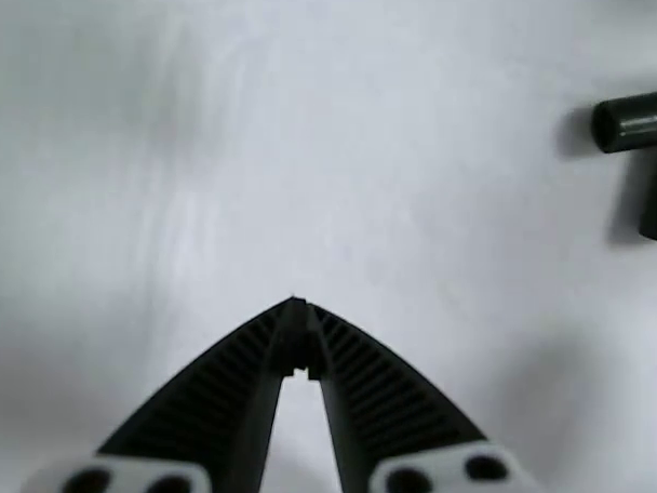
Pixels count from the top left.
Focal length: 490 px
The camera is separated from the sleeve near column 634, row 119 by 15.9 cm.
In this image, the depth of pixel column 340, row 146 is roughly 17.5 cm.
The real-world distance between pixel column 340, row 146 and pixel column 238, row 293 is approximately 6.9 cm.
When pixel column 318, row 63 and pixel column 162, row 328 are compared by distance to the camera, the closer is pixel column 318, row 63.
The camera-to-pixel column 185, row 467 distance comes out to 7.7 cm.
